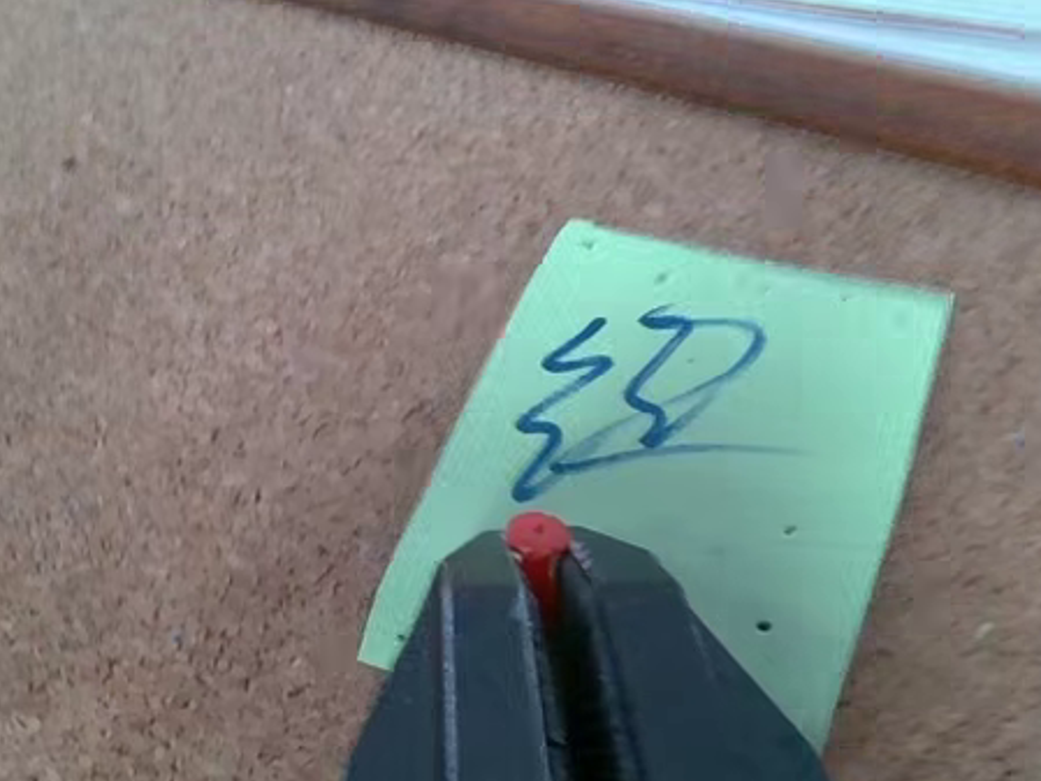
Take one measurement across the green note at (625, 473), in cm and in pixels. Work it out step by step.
Actual size ≈ 5.6 cm
Endpoints: (448, 438), (891, 527)
Apparent size = √((891 − 448)² + (527 − 438)²) = 452 px
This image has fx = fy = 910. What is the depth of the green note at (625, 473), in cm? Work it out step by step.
Depth = focal length × actual size / apparent size = 910 × 5.6 / 452 = 11.3 cm
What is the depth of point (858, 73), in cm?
14.2
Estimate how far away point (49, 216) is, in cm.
17.0
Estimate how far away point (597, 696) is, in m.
0.073
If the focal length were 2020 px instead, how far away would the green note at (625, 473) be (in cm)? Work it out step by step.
Depth = focal length × actual size / apparent size = 2020 × 5.6 / 452 = 25.0 cm
